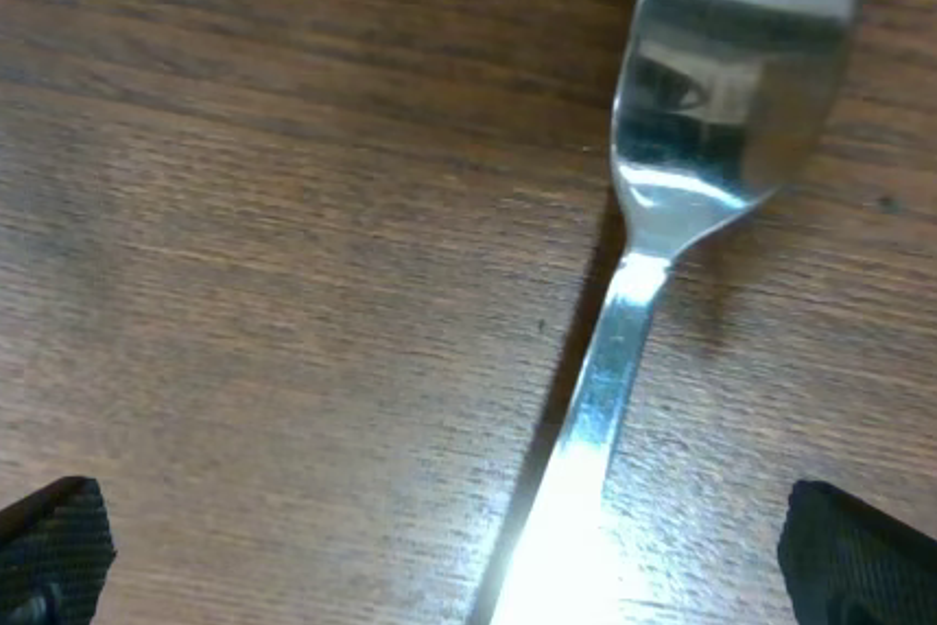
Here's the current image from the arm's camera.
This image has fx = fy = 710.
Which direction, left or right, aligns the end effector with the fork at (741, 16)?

Right.

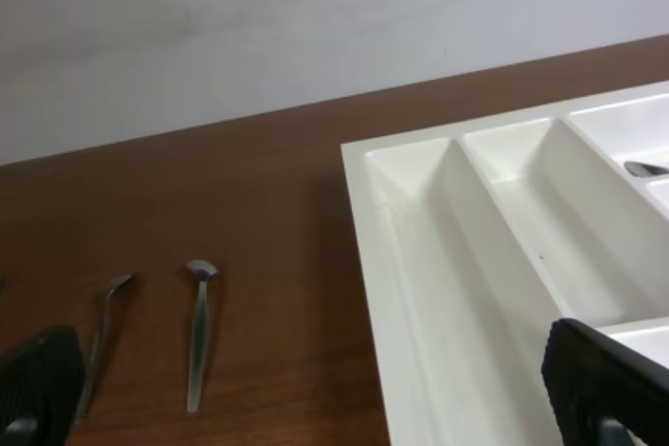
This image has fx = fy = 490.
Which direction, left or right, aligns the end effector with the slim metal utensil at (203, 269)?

Left.

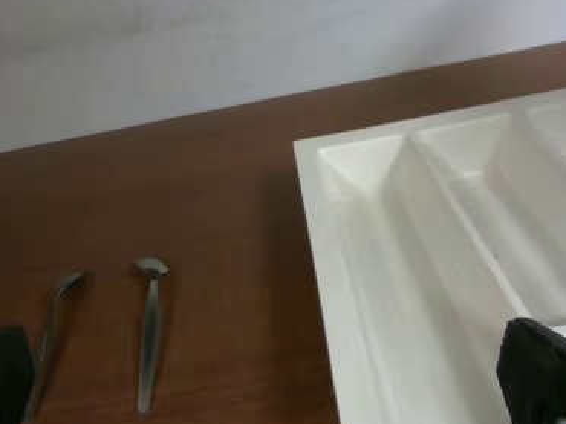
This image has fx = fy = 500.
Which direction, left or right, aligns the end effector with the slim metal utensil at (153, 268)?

Left.

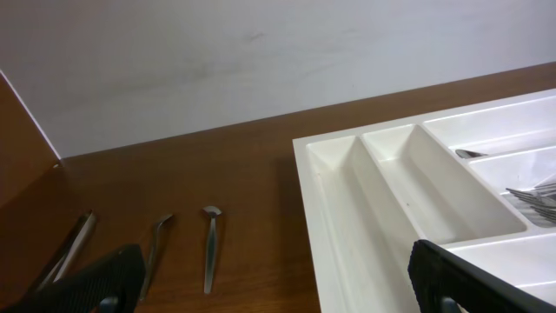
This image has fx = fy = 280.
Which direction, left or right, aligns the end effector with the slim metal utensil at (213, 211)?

Left.

